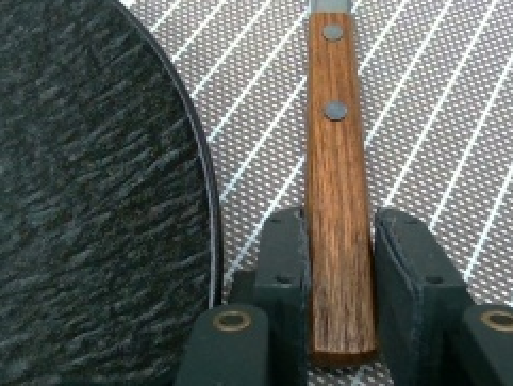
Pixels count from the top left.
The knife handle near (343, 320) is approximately 1.3 cm in width.
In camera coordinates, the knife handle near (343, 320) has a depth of 8.7 cm.
